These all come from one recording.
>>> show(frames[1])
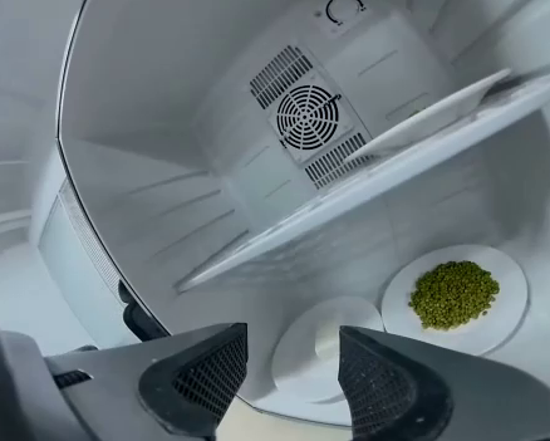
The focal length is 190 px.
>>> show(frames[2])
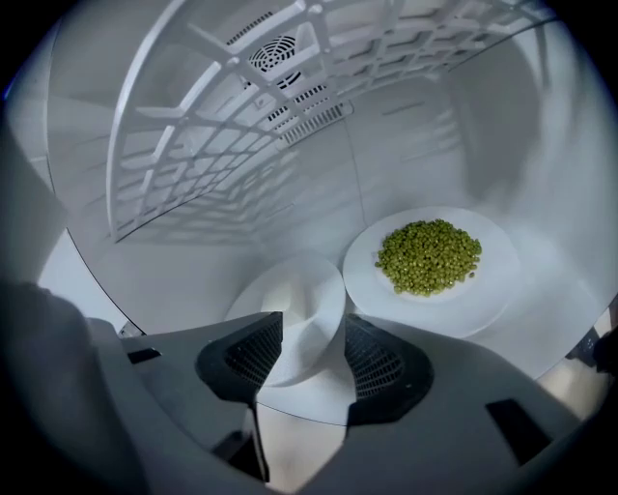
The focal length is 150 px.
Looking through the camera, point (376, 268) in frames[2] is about 5 inches away.
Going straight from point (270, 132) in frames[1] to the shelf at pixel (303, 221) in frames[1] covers 8 inches.
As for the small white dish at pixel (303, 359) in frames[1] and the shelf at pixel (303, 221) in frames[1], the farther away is the small white dish.
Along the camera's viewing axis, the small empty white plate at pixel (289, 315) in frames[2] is 5 inches out.
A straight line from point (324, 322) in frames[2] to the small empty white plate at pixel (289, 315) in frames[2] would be 1 inch long.
